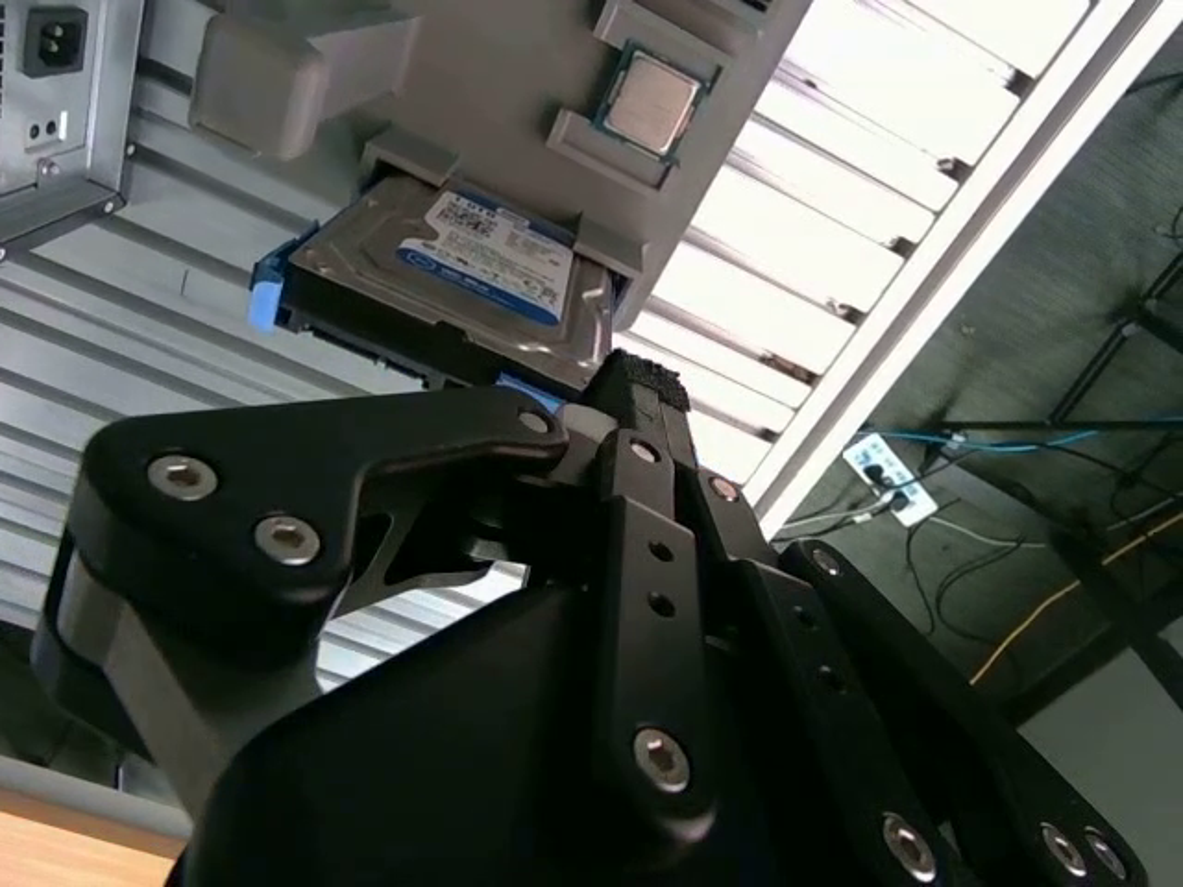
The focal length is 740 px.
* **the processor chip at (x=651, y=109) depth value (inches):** 12
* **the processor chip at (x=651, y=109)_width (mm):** 32
